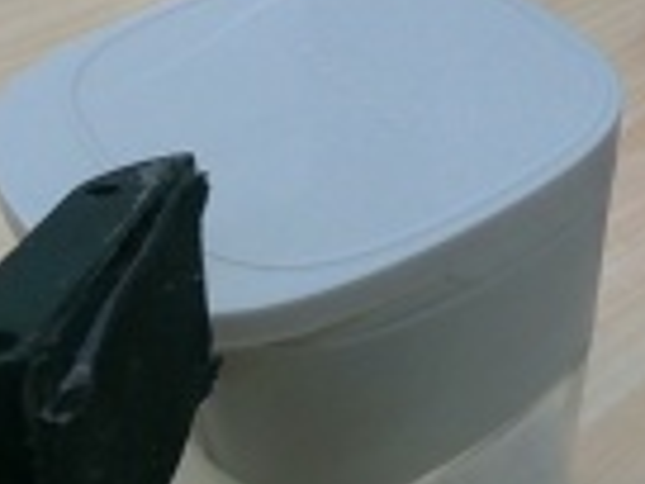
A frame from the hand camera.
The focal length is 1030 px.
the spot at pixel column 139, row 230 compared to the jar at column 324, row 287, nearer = the spot at pixel column 139, row 230
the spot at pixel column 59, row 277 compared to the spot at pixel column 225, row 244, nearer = the spot at pixel column 59, row 277
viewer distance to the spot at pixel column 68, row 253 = 7.9 centimetres
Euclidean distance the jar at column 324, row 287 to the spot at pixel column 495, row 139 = 3.5 centimetres
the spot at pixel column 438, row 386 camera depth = 14.4 centimetres
